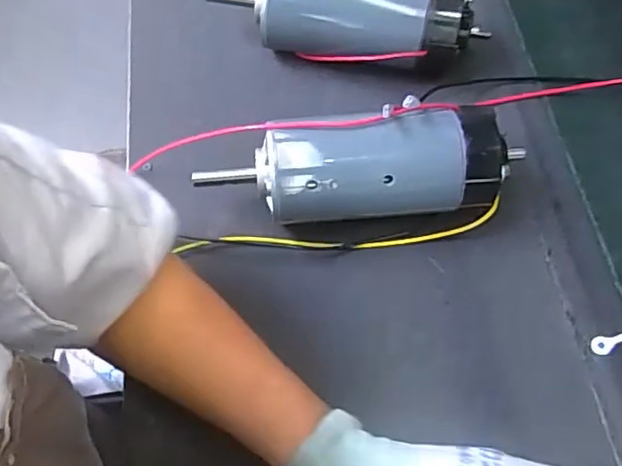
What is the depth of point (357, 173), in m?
0.40
